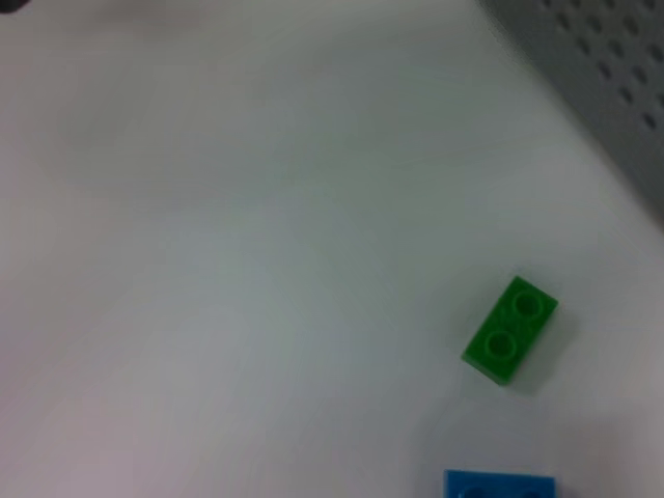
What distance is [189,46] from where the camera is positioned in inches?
9.74

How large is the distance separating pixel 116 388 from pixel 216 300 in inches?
1.67

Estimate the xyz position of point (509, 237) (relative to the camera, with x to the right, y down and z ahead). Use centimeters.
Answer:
(5.9, -0.5, 21.7)

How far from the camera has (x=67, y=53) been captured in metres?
0.249

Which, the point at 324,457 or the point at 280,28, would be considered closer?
the point at 324,457

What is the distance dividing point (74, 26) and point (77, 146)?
5.4 cm

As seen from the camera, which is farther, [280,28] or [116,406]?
[280,28]

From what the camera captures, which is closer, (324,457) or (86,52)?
(324,457)

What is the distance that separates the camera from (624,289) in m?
0.210

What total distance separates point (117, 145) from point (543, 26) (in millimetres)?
155

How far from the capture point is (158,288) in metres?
0.217

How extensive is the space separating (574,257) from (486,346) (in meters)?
0.047

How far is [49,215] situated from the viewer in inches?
8.95

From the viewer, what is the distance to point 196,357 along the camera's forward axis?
20.9cm

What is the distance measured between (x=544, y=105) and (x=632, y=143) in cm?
4.2

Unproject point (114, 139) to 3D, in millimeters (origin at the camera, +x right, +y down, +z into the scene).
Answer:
(-84, -41, 236)

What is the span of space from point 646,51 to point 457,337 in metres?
0.100

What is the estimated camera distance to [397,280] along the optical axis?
0.702 ft

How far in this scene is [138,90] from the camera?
0.242 m

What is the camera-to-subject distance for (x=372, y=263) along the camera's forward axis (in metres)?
0.216

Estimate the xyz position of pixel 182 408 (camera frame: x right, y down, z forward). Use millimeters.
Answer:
(-51, 51, 204)
